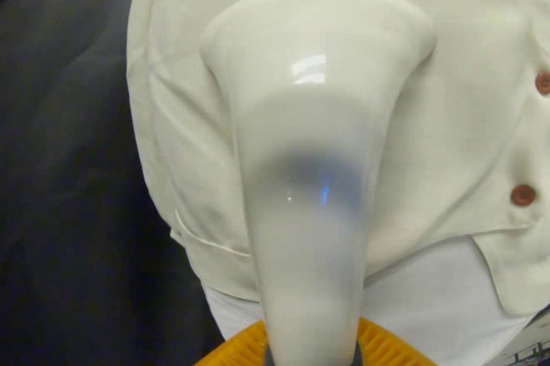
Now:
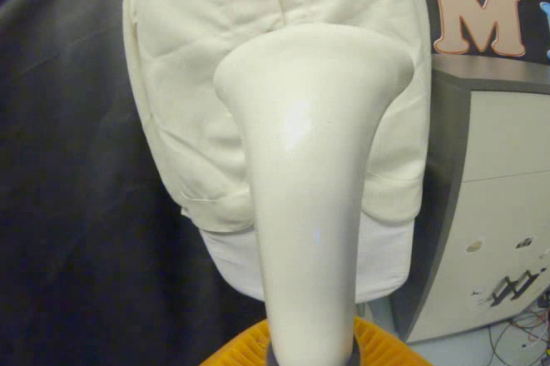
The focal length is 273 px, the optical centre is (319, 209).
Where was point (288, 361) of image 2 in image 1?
moved
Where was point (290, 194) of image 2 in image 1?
moved
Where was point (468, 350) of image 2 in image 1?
out of view
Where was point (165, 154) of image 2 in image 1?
[155, 131]
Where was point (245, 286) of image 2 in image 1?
hidden
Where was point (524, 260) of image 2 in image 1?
out of view
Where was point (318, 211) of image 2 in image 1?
moved
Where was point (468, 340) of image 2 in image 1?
out of view
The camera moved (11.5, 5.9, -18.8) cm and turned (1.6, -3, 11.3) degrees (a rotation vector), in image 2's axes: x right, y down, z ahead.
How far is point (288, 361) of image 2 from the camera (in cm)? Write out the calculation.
In image 1: it moved, so can't triangulate
Depth by eye ≈ 9.3 cm
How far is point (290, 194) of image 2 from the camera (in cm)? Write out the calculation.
In image 1: it moved, so can't triangulate
Depth by eye ≈ 9.1 cm
